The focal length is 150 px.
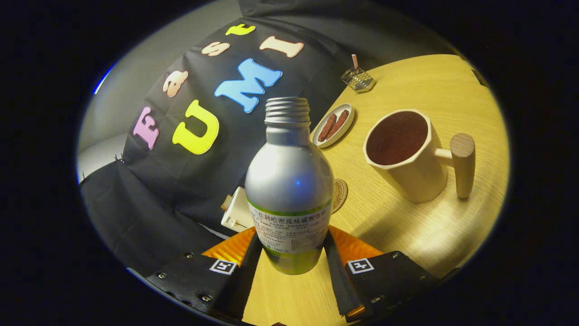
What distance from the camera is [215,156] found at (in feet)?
2.447

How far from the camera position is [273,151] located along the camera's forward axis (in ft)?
0.277

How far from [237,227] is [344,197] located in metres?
0.365

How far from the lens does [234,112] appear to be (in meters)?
0.706

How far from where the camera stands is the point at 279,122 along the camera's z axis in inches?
3.08

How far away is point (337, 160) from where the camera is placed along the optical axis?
411 millimetres

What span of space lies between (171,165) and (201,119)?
15.44 inches

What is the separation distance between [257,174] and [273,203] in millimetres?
21

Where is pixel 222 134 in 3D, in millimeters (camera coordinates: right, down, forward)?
(-390, -214, 724)

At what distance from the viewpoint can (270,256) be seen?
11.4 cm

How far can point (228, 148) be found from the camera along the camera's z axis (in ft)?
2.453

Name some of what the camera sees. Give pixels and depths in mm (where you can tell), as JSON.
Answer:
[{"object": "round coaster", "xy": [340, 194], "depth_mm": 312}, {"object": "small oval dish", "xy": [333, 126], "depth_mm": 526}, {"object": "cream cup", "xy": [402, 154]}, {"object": "wire holder", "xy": [357, 78]}, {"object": "white box", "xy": [237, 213], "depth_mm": 433}, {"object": "wooden table", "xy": [407, 226], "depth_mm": 148}]

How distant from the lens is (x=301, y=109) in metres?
0.079

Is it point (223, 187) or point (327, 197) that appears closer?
point (327, 197)

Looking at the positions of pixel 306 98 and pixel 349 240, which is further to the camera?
pixel 306 98

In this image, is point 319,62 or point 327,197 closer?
point 327,197

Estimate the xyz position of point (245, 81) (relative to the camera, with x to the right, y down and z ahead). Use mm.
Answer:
(-276, -564, 665)

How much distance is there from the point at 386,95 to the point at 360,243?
1.653 feet
